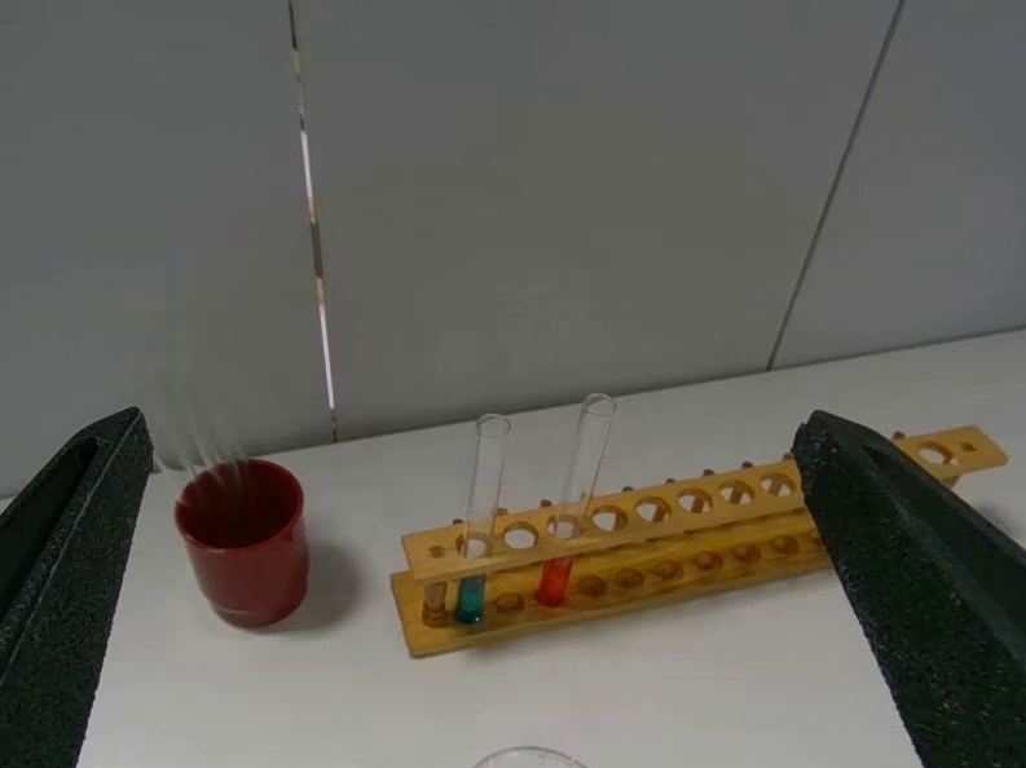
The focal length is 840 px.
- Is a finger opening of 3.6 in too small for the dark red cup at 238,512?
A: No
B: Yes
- A: No
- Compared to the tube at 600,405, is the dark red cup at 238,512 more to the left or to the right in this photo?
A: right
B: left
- B: left
